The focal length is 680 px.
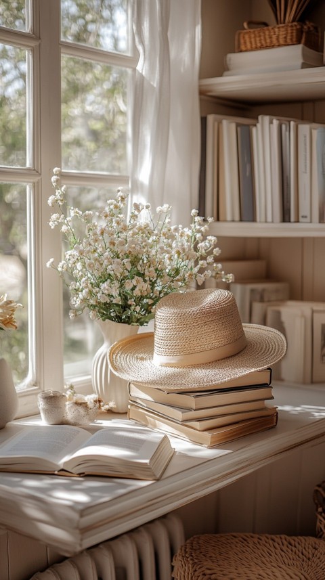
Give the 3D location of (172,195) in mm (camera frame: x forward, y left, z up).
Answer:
(2096, -32, 292)

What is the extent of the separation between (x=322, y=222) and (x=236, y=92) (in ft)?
1.67

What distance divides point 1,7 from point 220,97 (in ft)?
2.70

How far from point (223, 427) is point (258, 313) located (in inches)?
28.4

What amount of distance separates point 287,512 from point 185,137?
128 centimetres

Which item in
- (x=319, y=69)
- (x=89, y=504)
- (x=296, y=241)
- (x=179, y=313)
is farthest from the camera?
(x=296, y=241)

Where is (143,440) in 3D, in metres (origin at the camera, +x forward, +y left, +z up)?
(1.48, 0.04, -0.33)

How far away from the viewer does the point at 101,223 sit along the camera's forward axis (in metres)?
2.10

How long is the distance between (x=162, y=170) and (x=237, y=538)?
42.0 inches

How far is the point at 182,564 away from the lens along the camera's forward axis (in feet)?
5.60

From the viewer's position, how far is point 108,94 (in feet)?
6.87

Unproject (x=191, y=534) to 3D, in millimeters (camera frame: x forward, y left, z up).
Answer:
(2217, -96, -798)

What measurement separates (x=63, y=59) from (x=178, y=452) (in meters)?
1.16

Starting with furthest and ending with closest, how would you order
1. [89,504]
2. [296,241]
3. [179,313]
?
[296,241]
[179,313]
[89,504]

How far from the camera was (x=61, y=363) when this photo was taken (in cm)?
197

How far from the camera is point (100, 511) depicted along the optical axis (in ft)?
4.00

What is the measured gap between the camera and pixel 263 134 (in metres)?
2.14

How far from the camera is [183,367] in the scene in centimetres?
167

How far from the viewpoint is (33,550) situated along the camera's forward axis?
1.72 metres

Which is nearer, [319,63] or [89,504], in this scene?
[89,504]

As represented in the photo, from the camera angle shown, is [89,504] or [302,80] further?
[302,80]

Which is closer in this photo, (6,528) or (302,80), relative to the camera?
(6,528)

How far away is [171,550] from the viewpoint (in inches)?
76.5
